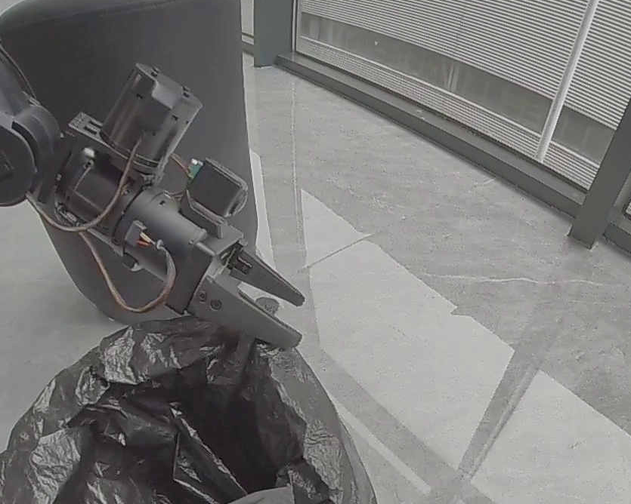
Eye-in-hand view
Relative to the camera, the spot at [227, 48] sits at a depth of 47.9 centimeters.
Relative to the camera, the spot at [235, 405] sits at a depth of 29.3 centimeters.
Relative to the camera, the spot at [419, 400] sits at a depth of 48.9 centimeters.
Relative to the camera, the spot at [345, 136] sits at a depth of 114.2 centimeters.
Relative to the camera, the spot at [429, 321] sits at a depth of 59.5 centimeters.
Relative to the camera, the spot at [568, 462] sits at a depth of 37.9 centimeters.
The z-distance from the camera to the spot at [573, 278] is 64.2 centimeters.
